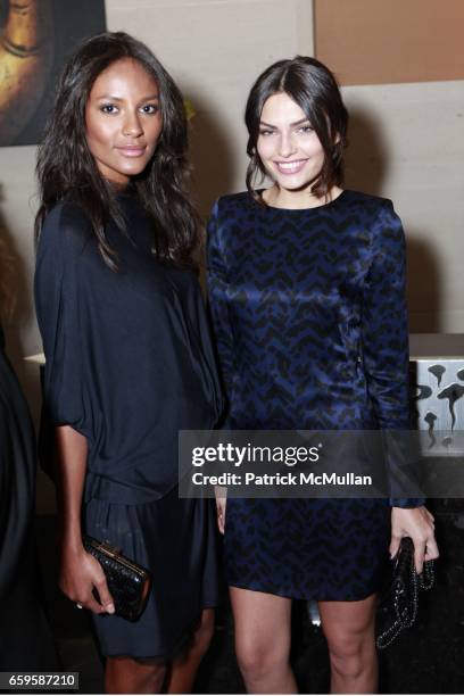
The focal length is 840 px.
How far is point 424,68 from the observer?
3496 mm

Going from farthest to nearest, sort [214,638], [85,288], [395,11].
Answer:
[395,11] → [214,638] → [85,288]

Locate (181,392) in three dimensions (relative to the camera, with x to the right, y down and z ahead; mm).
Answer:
(-104, 92, 1718)

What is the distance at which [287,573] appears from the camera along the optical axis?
5.96ft

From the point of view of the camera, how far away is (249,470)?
1.85 m

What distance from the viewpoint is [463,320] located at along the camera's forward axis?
145 inches

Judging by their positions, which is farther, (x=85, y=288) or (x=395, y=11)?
(x=395, y=11)

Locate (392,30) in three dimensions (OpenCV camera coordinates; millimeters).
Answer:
(666, -1316, 3473)

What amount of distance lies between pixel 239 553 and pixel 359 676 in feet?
1.24

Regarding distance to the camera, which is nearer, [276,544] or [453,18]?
[276,544]

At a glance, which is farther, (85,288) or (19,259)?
(19,259)

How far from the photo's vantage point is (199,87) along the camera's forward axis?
11.6 feet

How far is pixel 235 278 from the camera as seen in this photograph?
5.87 feet

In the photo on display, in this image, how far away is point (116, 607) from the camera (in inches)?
66.4

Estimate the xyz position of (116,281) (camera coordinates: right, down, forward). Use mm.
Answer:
(-225, -130, 1637)

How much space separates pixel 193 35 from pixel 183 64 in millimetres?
121

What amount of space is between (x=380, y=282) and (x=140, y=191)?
0.57m

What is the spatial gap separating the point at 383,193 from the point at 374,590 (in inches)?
86.5

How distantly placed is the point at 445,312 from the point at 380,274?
6.84ft

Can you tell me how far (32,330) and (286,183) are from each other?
7.52 ft

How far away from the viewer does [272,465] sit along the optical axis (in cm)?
183

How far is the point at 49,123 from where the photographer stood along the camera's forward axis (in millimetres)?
1700

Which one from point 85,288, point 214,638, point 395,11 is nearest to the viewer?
point 85,288
